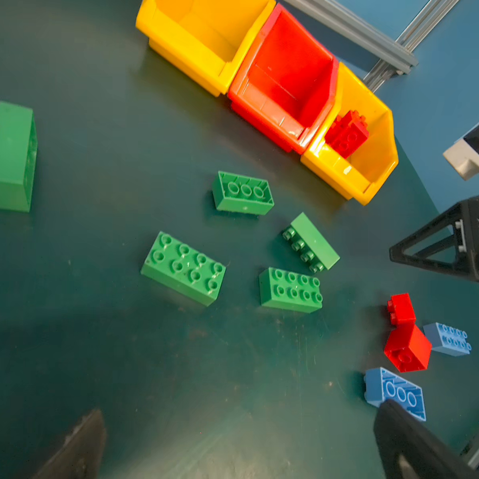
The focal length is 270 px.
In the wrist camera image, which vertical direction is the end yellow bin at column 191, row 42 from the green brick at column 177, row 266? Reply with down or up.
Up.
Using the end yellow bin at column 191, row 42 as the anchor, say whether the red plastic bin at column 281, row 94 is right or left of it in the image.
Right.
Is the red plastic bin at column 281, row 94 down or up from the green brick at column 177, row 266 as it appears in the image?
Up.
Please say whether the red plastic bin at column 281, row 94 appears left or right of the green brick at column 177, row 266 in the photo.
Right.
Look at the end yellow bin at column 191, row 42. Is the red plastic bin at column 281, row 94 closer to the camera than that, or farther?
Farther.
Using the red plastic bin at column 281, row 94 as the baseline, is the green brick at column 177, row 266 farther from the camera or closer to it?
Closer.
